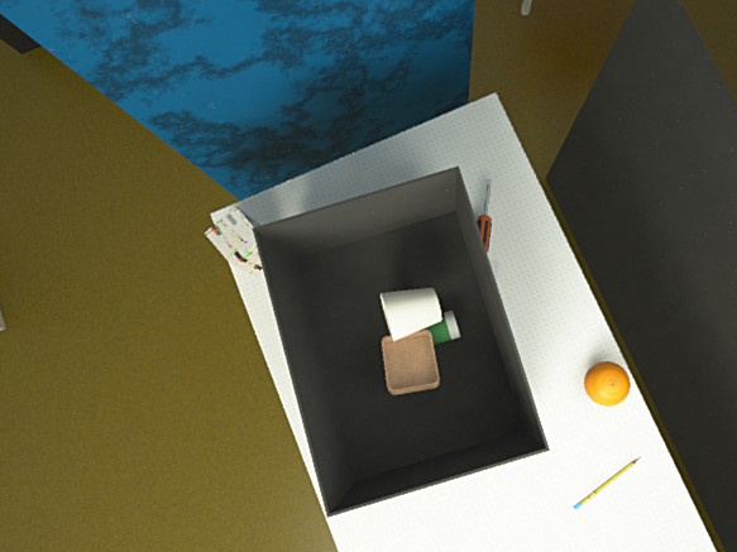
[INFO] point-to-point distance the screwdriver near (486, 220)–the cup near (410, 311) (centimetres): 22.8
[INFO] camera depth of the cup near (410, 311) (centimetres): 86.8
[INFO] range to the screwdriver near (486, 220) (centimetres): 97.1
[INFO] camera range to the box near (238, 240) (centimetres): 92.2
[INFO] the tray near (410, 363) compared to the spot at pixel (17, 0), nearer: spot at pixel (17, 0)
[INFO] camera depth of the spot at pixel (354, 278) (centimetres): 101.1
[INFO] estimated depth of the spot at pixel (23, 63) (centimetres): 214.3
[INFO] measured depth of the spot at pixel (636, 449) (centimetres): 90.3
